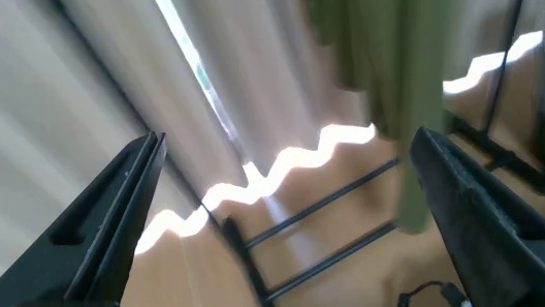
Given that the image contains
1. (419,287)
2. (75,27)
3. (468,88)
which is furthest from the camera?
(468,88)

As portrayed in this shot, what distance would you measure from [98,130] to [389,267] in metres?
0.729

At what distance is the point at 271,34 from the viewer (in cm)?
70.3

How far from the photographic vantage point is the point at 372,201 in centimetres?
91.4

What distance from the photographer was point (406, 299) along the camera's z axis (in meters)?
0.750

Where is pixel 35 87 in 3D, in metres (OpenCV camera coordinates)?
(-0.432, -0.120, 0.593)

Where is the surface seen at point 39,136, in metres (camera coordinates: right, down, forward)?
(-0.475, -0.034, 0.664)

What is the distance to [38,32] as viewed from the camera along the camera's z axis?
0.550 meters

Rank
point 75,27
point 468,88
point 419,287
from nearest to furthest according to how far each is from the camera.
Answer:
point 75,27
point 419,287
point 468,88

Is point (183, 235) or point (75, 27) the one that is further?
point (183, 235)

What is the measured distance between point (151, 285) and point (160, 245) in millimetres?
119

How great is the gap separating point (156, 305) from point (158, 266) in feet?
0.364

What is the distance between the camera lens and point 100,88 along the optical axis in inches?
25.62

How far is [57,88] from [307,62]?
0.522 meters

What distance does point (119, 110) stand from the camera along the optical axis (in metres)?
0.694

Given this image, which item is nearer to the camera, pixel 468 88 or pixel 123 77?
pixel 123 77

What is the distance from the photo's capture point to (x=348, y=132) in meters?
1.018

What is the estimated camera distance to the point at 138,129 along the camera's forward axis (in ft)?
2.339

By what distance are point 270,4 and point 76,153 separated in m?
0.518

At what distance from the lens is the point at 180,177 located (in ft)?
2.893

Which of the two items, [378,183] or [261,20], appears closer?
[261,20]

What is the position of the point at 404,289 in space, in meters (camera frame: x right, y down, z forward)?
(0.300, 0.312, 0.769)

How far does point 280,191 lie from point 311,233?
16.5 centimetres
